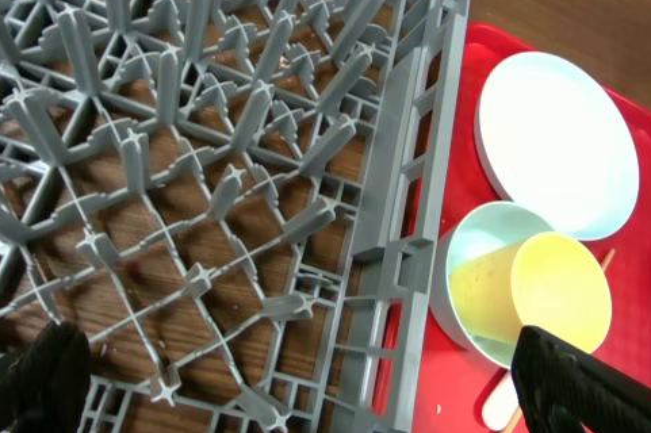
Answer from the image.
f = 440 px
Please give the three-axis offset from the jaws to the red serving tray at (647, 348). -> right 31.2 centimetres, down 22.4 centimetres and forward 22.0 centimetres
How far in front of the end effector tip, along its axis, is the bowl at (554, 144)? -> 32.6 centimetres
